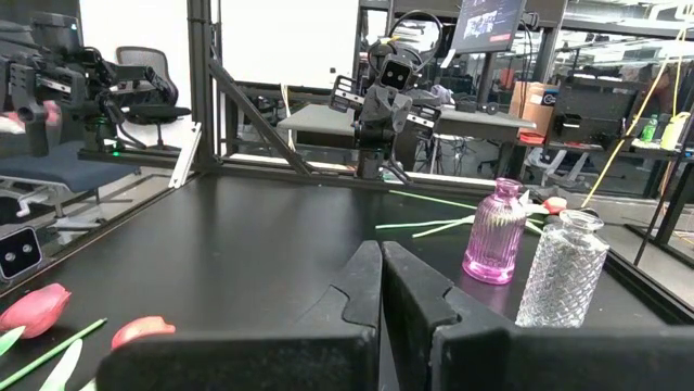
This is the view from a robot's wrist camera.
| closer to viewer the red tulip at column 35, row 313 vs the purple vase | The red tulip |
